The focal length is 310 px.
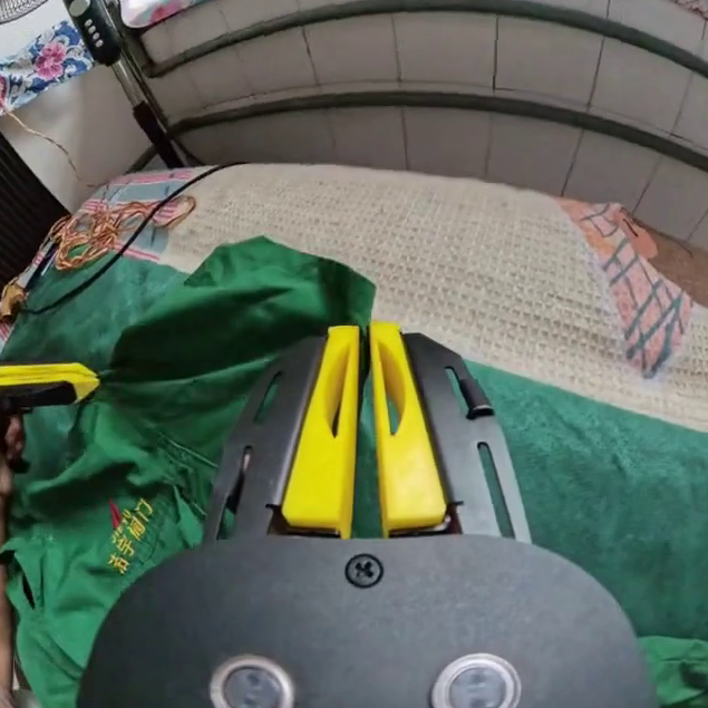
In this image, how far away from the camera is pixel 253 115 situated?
0.907m

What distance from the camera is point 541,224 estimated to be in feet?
1.057

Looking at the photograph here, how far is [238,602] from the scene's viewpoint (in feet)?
0.141

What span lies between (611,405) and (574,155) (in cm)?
84.8

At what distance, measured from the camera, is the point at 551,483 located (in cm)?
19.8

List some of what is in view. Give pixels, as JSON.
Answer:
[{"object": "tiled ledge", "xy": [505, 58]}]

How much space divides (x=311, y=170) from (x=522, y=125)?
0.653 m

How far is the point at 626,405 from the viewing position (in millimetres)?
219

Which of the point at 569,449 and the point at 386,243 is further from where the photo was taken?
the point at 386,243

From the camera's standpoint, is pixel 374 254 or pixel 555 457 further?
pixel 374 254

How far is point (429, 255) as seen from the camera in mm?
333

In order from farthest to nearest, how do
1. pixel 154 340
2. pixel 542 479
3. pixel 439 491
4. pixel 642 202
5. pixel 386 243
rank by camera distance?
pixel 642 202 → pixel 386 243 → pixel 154 340 → pixel 542 479 → pixel 439 491

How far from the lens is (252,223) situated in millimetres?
430

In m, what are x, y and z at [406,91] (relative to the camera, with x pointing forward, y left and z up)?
(0.690, -0.138, 0.740)

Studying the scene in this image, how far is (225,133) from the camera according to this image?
1020 millimetres

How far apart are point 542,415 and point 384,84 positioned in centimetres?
94.5

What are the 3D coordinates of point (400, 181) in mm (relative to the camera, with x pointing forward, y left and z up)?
(410, -66, 251)

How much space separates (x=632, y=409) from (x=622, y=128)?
81.3cm
